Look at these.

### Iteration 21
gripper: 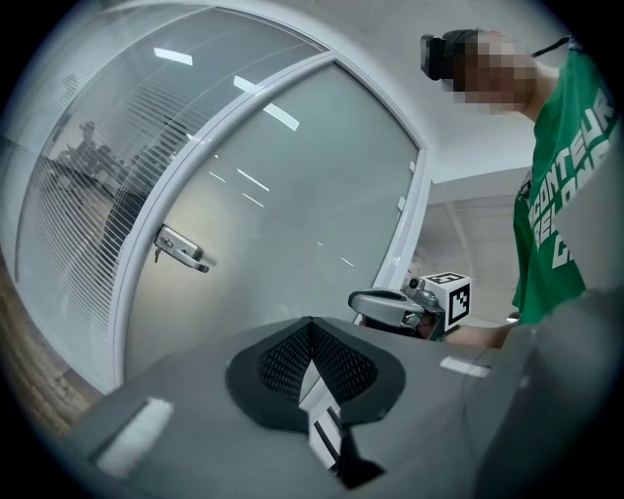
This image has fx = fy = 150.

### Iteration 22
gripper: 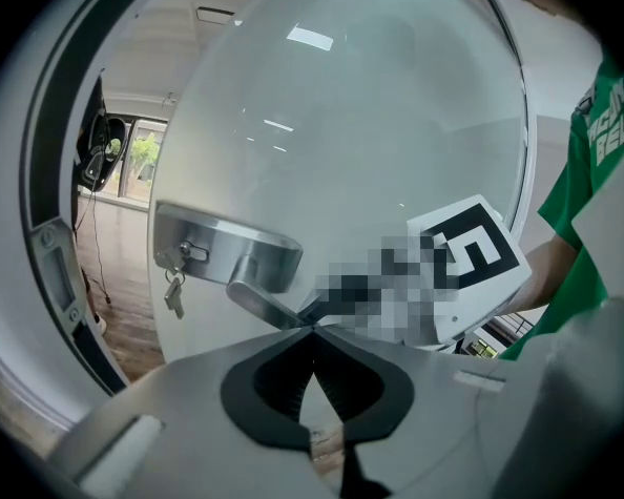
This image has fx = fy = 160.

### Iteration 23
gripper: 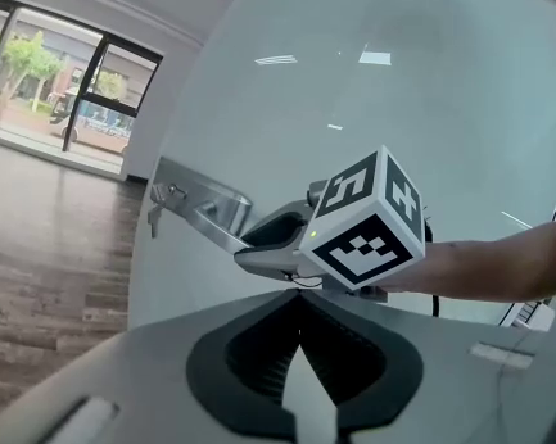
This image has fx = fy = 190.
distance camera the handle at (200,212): 0.233 m
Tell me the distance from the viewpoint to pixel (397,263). 0.115 m
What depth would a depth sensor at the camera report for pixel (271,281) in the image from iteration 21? 0.519 m
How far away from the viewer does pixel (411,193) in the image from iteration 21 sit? 0.799 m
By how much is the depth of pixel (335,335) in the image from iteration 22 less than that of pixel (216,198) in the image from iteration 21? 0.337 m
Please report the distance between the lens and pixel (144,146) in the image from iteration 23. 2.249 m
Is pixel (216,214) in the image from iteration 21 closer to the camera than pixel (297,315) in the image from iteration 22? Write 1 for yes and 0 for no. 0
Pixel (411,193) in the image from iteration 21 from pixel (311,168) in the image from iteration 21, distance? 0.669 m
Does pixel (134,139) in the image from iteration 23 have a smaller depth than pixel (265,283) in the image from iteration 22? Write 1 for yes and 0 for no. 0
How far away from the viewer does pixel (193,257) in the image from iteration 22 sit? 0.143 m
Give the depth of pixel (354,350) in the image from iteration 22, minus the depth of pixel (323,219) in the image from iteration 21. -0.517 m
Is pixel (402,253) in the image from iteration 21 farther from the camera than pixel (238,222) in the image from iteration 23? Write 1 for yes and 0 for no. 1
